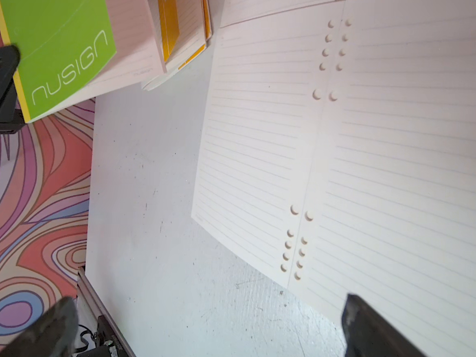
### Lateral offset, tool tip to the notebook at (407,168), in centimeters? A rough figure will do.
Right 12 centimeters

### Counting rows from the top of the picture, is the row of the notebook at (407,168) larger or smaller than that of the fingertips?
Smaller

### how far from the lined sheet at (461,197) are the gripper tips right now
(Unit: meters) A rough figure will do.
Approximately 0.15 meters

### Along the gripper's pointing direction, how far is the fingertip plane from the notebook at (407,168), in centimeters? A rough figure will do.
Approximately 9 centimeters

